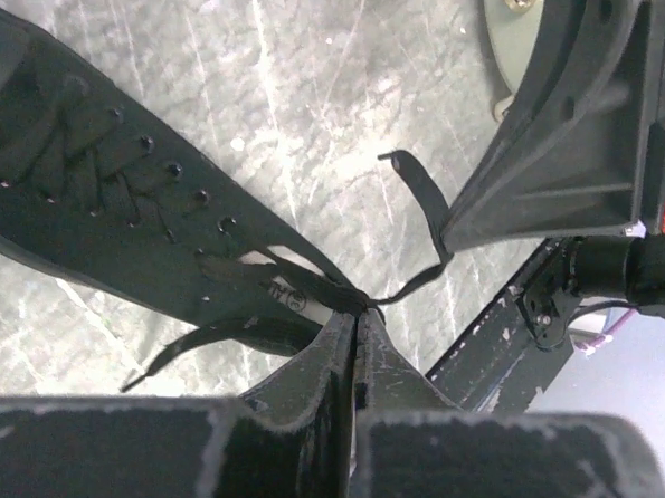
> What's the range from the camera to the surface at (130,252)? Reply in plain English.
Relative to the camera, the surface at (130,252) sits at a depth of 22.7 centimeters.
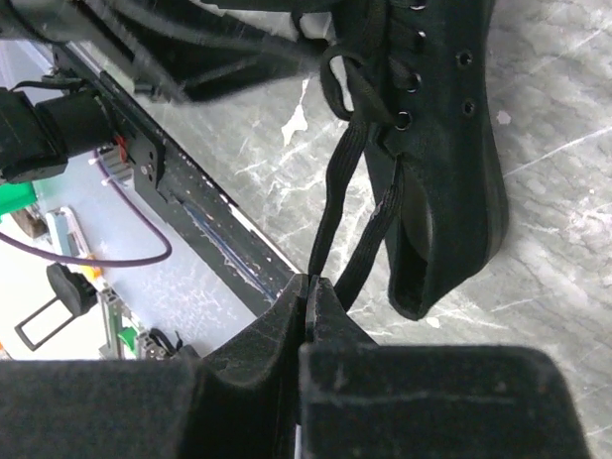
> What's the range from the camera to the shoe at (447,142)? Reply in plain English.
Relative to the camera, the shoe at (447,142) sits at a depth of 18.6 centimeters.
